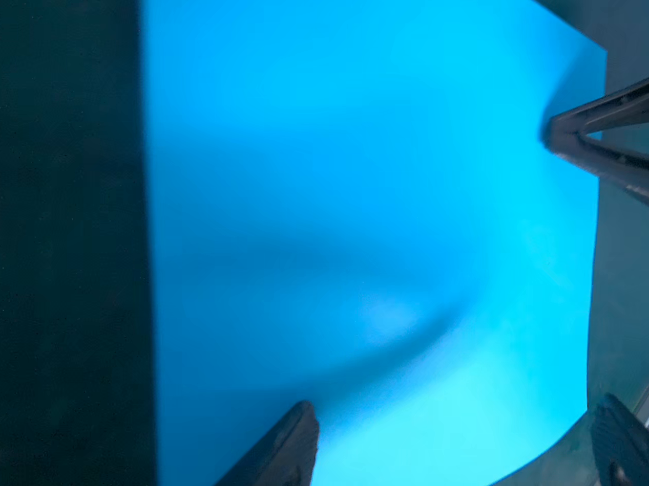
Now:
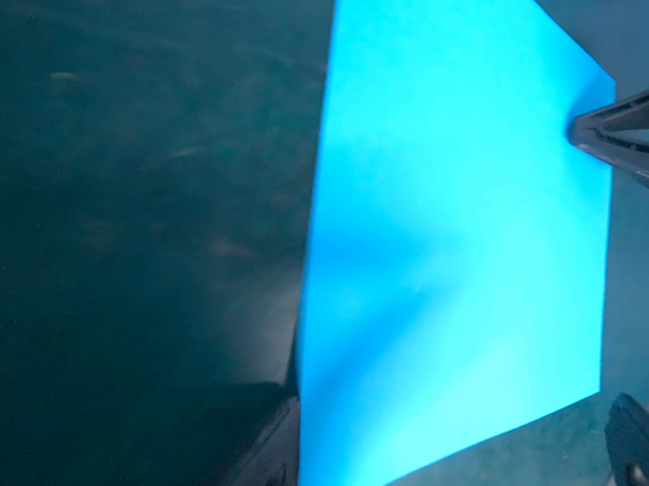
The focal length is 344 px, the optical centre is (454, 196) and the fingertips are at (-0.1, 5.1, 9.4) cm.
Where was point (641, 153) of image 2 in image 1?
[631, 167]
